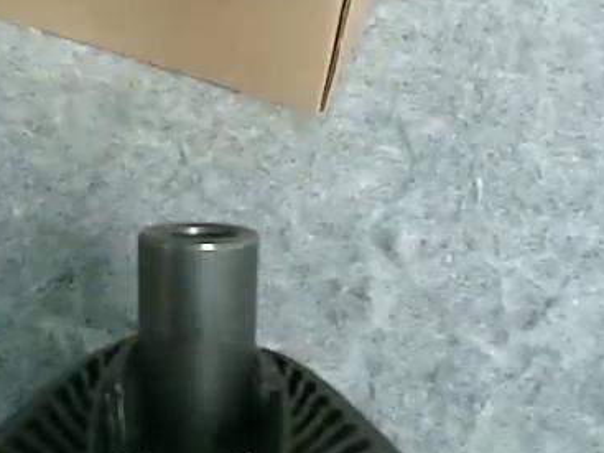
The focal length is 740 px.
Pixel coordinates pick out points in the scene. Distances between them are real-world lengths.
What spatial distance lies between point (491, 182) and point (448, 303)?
0.047 m

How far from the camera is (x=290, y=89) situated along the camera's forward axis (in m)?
0.235

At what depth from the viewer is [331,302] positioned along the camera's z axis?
0.203 meters

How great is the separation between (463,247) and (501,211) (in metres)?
0.019

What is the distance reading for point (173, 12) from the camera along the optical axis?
222 mm

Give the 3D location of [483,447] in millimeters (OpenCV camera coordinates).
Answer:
(44, 54, 186)

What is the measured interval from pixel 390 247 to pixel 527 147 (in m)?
0.061

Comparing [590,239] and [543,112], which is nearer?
[590,239]

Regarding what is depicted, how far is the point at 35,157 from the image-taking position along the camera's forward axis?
0.218 m

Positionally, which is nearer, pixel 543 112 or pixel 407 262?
pixel 407 262

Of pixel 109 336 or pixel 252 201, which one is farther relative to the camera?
pixel 252 201

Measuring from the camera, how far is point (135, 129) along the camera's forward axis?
0.751 ft

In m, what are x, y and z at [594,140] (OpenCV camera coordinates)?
(0.093, -0.027, 0.247)

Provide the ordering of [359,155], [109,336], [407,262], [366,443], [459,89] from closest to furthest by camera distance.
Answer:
[366,443], [109,336], [407,262], [359,155], [459,89]

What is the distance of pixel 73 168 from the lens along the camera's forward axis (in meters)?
0.217

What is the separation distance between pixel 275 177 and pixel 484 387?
0.084 metres

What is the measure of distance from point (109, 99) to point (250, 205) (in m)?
0.060

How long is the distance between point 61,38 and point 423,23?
0.418 feet

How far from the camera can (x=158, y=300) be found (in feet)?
0.373

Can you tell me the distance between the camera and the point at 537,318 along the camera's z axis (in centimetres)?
20.8

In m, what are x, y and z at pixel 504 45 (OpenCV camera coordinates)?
(0.071, -0.064, 0.268)

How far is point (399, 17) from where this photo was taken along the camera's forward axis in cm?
27.1

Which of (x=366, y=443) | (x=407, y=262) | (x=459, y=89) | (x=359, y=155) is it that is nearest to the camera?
(x=366, y=443)
